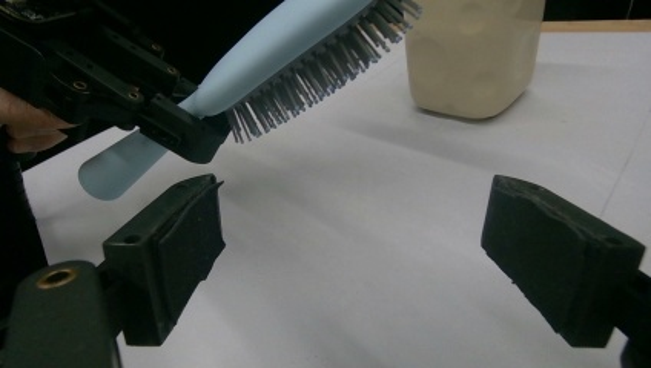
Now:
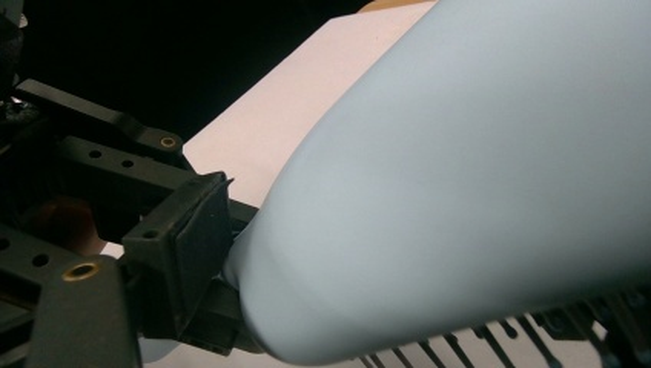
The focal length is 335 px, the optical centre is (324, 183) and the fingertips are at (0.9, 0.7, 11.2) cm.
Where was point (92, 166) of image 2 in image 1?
[114, 42]
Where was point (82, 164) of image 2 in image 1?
[109, 39]
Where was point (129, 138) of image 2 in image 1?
[134, 37]
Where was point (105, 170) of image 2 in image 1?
[121, 46]
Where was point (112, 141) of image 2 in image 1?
[125, 35]
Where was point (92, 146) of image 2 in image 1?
[114, 32]
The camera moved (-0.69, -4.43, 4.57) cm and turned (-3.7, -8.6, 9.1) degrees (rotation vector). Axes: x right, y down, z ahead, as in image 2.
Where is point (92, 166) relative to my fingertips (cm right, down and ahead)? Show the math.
Same point in image 1: (114, 42)
Lens distortion: small
Corrected for the turn = (114, 42) rotated by (3.7, 8.6, -9.1) degrees = (155, 58)
Parallax in y = 58 - 166 = -108 px
Pixels from centre = 58 - 183 = -125 px
Depth = (focal length * move down - pixels from centre * move ahead) / parallax = (335 * (-4.43) - (-125) * 4.57) / (-108) = (-1484.05 - (-571.25)) / (-108) = -912.8 / (-108) = 8.5 cm
Right of the camera = (x - centre x) * depth / focal length = (92 - 324) * 8.5 / 335 = -5.9 cm
Down from the camera = (y - centre y) * depth / focal length = (166 - 183) * 8.5 / 335 = -0.4 cm
From the fingertips = (right, down, depth) - fingertips = (-5.9, -0.4, 8.5) - (0.9, 0.7, 11.2) = (-6.8, -1.1, -2.7) cm
Would closing now pinch that exact spot? no
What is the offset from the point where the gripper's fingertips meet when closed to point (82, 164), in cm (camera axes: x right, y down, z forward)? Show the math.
Same point in image 1: (109, 39)
Lens distortion: small
Corrected for the turn = (109, 39) rotated by (3.7, 8.6, -9.1) degrees = (150, 56)
Parallax in y = 56 - 164 = -108 px
Pixels from centre = 56 - 183 = -127 px
Depth = (focal length * move down - pixels from centre * move ahead) / parallax = (335 * (-4.43) - (-127) * 4.57) / (-108) = (-1484.05 - (-580.39)) / (-108) = -903.66 / (-108) = 8.4 cm
Right of the camera = (x - centre x) * depth / focal length = (82 - 324) * 8.4 / 335 = -6.1 cm
Down from the camera = (y - centre y) * depth / focal length = (164 - 183) * 8.4 / 335 = -0.5 cm
From the fingertips = (right, down, depth) - fingertips = (-6.1, -0.5, 8.4) - (0.9, 0.7, 11.2) = (-7.0, -1.2, -2.8) cm
Would closing now pinch that exact spot? no
